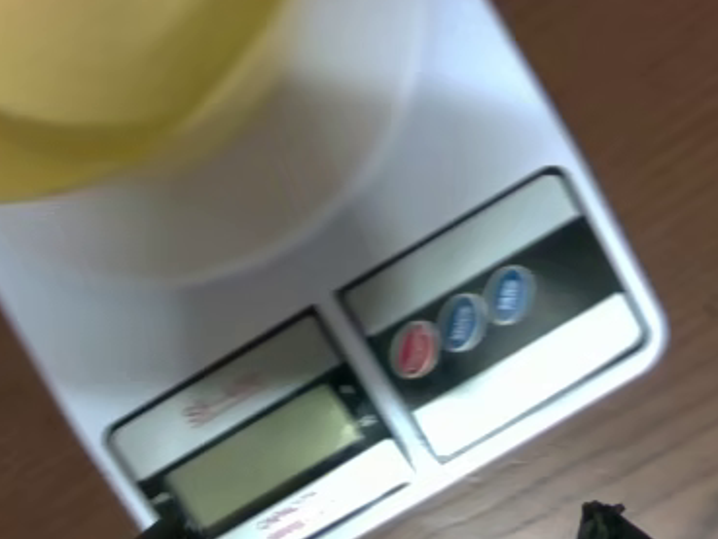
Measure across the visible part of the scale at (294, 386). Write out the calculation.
True size ≈ 15.1 cm
Edges: (67, 415), (561, 123)
Apparent size = √((561 − 67)² + (415 − 123)²) = 574 px
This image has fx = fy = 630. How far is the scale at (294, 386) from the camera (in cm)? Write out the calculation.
Depth = focal length × true size / apparent size = 630 × 15.1 / 574 = 16.6 cm
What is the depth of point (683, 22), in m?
0.184
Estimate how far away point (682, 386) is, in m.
0.186
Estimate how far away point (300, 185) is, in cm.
15.5
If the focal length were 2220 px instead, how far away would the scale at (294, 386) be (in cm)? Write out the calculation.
Depth = focal length × true size / apparent size = 2220 × 15.1 / 574 = 58.4 cm
